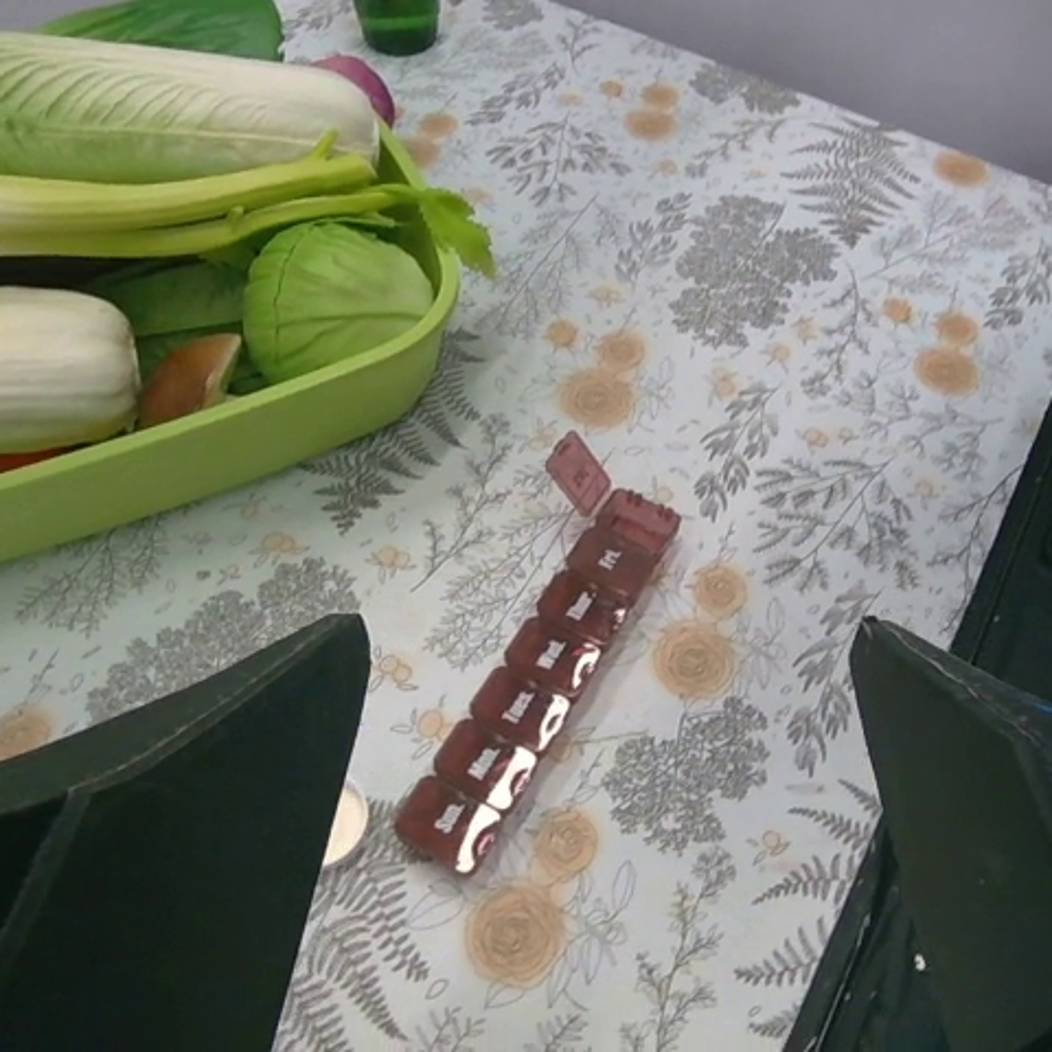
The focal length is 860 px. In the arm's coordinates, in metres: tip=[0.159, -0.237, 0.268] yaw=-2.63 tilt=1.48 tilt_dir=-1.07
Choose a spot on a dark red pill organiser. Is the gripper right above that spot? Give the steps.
Dark red pill organiser: at (527, 702)
Spot straight below the gripper: (574, 918)
Error right in the image ≈ -0.024 m
Error up in the image ≈ 0.084 m
Image right, in the arm's axes = (cos(yaw), sin(yaw)) = (cos(-2.63), sin(-2.63)) = (-0.872, -0.490)
Image up, in the arm's axes = (-sin(yaw), cos(yaw)) = (0.490, -0.872)
Move = error right × image right + error up × image up = -0.024 × (-0.872, -0.490) + 0.084 × (0.490, -0.872) = (0.062, -0.061) m
New position = tip + move = (0.159, -0.237) + (0.062, -0.061) = (0.221, -0.298) m
Length of the move = √(0.062² + (-0.061)²) = 0.087 m
Lined up (within 0.02 m)? 0.087 ≥ 0.02, so no
